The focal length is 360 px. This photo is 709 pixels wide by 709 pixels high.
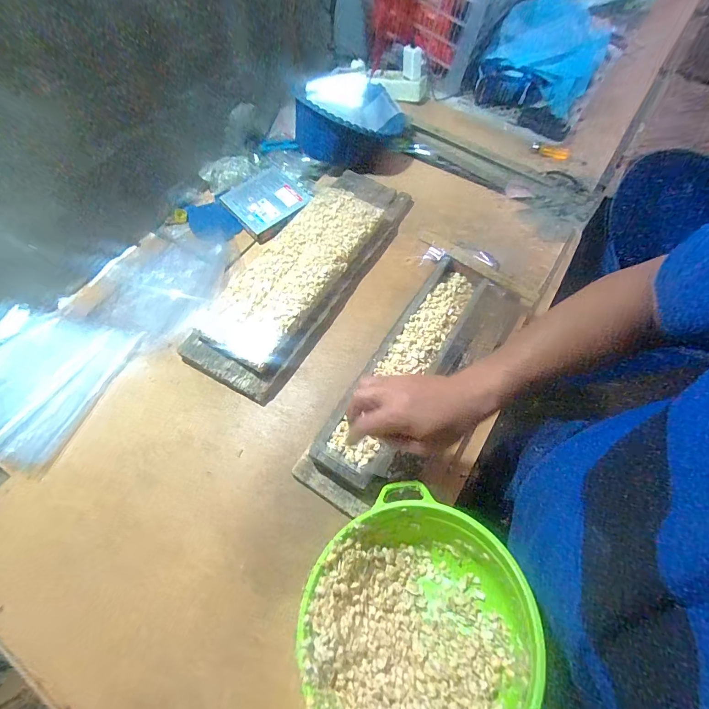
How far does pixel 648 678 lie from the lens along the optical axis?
1.034 feet

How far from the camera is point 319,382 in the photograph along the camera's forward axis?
1.868 ft

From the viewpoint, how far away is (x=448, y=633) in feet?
1.196

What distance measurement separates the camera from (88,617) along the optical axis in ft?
1.403

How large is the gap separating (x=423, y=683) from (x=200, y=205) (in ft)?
2.719

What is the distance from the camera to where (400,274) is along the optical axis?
67.1 cm

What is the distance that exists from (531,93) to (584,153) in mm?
180

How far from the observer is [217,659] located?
16.40 inches

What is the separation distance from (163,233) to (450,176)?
604 millimetres

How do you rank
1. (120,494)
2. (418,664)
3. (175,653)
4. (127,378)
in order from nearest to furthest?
(418,664) → (175,653) → (120,494) → (127,378)

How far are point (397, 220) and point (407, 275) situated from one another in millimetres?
113

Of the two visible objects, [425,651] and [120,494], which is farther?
[120,494]

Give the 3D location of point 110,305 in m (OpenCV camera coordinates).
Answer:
(-0.424, -0.085, 0.620)

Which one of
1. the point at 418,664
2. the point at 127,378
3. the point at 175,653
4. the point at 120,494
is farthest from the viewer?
the point at 127,378

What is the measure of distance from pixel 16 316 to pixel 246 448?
0.449 meters

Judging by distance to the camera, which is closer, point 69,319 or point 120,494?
point 120,494

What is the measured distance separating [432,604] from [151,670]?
1.083 ft

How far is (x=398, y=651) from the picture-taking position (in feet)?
1.178

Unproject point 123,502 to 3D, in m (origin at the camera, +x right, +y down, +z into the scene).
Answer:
(-0.316, 0.203, 0.489)

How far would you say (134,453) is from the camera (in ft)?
1.699

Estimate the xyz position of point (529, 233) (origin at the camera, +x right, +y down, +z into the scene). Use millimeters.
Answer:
(349, -242, 712)

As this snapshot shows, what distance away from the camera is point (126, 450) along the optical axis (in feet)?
1.706

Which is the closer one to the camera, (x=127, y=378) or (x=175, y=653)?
(x=175, y=653)
